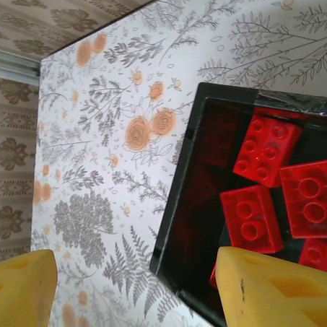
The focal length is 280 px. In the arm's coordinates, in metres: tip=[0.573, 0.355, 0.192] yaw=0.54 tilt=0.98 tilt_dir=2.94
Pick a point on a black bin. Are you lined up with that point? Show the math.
Black bin: at (181, 189)
Going straight down, the gripper lands at: (291, 226)
Gap right in the image ≈ -0.050 m
Gap up in the image ≈ 0.025 m
Image right, in the arm's axes = (cos(yaw), sin(yaw)) = (cos(0.54), sin(0.54)) = (0.858, 0.514)
Image up, in the arm's axes = (-sin(yaw), cos(yaw)) = (-0.514, 0.858)
Move = gap right * image right + gap up * image up = -0.050 * (0.858, 0.514) + 0.025 * (-0.514, 0.858) = (-0.056, -0.004) m
New position = tip + move = (0.573, 0.355) + (-0.056, -0.004) = (0.517, 0.351) m
Distance to move = sqrt((-0.056)^2 + (-0.004)^2) = 0.056 m
Lined up (within 0.02 m)? 0.056 >= 0.02, so no
